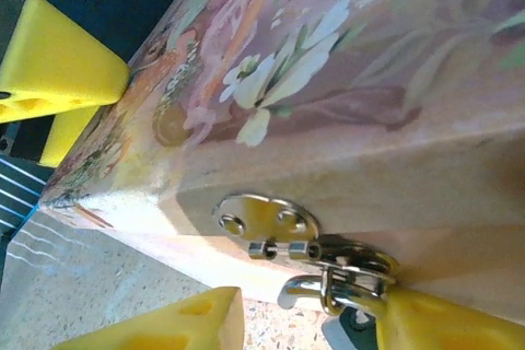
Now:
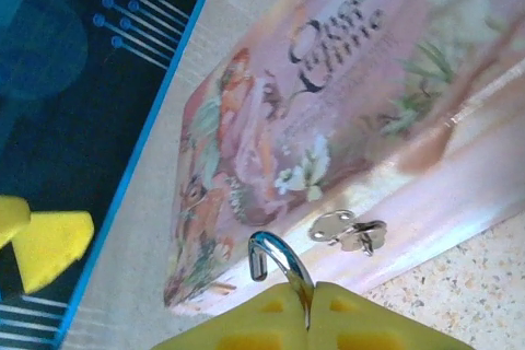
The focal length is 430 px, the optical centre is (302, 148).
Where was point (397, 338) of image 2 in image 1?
on the gripper
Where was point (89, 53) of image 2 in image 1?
out of view
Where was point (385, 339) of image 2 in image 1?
on the gripper
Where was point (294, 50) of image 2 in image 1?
out of view
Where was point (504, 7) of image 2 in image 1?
out of view
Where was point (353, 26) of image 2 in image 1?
out of view
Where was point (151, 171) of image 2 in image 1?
hidden
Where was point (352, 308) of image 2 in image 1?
on the gripper
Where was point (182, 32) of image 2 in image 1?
out of view
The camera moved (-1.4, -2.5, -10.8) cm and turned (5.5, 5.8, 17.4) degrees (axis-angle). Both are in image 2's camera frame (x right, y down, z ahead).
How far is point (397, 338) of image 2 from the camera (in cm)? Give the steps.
In image 1: it moves with the camera, so can't triangulate
Estimated depth ≈ 6.9 cm
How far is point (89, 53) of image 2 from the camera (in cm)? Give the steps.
In image 1: out of view, so can't triangulate
Estimated depth ≈ 70.9 cm
